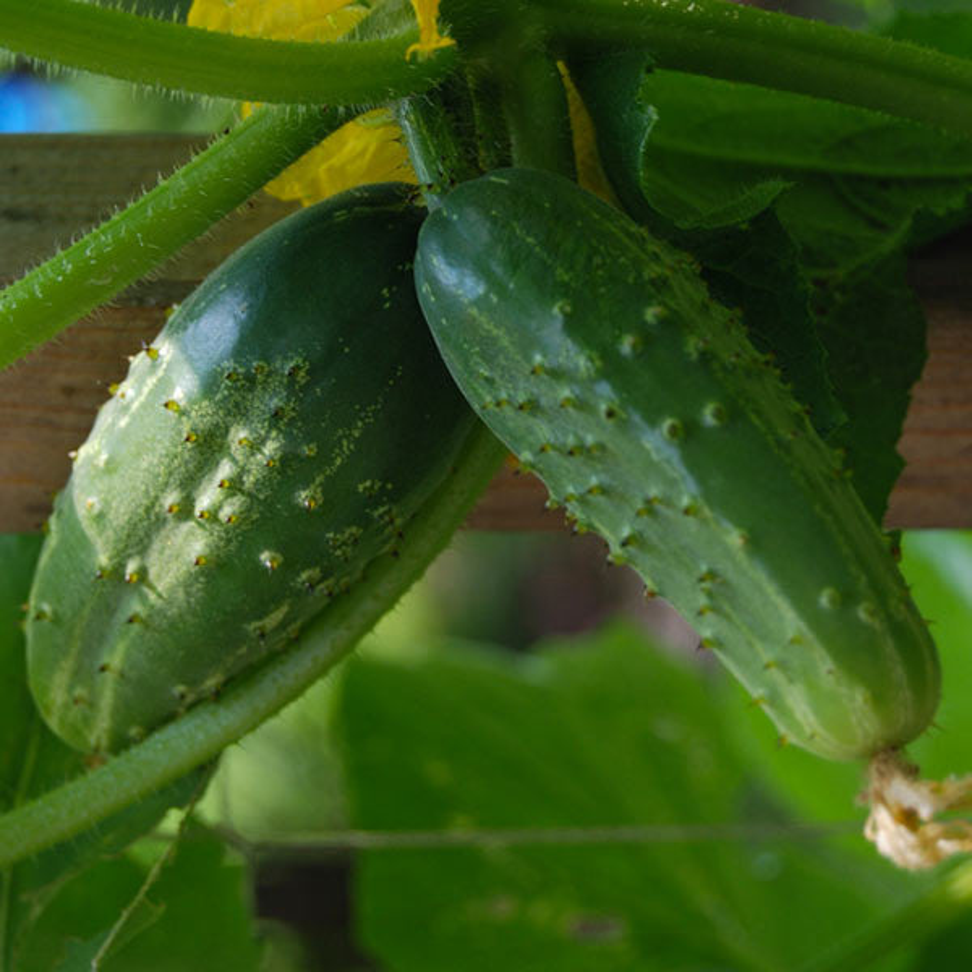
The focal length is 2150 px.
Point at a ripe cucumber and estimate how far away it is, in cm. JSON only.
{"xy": [677, 451], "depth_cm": 28.4}
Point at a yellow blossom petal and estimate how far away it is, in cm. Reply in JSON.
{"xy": [347, 161], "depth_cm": 33.2}
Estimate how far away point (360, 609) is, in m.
0.335
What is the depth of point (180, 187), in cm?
30.3
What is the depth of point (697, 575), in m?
0.286
